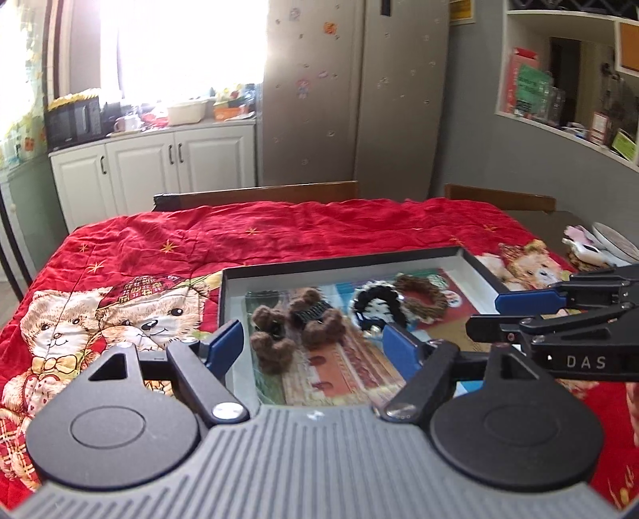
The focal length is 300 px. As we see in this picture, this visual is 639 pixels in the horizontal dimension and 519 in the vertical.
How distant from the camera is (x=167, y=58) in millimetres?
1524

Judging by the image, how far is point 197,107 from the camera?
1.466 metres

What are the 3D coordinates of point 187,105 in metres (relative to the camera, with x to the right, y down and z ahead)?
(-0.737, -0.845, 1.429)

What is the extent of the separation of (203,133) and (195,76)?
599 mm

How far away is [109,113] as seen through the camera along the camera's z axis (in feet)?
4.387

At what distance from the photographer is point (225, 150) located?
1.545 metres

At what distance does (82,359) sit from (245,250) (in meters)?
0.268

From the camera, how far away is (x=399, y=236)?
47.9 cm

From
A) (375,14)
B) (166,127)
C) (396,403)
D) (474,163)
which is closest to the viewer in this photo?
(396,403)

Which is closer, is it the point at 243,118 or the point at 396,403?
the point at 396,403

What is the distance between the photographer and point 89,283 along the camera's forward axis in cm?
32.4

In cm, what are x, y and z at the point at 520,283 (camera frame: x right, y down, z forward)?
(31.4, 4.6, 37.6)

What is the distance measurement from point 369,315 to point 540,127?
114.6cm

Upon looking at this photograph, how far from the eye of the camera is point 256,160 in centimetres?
163.4

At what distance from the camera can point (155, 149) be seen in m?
1.427

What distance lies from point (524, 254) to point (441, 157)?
1.209 meters

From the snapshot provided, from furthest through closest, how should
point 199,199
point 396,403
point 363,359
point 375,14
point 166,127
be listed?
1. point 166,127
2. point 375,14
3. point 199,199
4. point 363,359
5. point 396,403

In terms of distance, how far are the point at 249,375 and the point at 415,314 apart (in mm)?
177

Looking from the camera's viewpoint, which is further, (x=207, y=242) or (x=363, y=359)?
(x=207, y=242)

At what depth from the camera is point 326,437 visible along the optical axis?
51 millimetres

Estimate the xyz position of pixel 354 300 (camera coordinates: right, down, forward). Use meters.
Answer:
(0.040, 0.049, 0.309)

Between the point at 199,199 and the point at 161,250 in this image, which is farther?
the point at 199,199

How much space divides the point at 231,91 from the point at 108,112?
79.9 cm
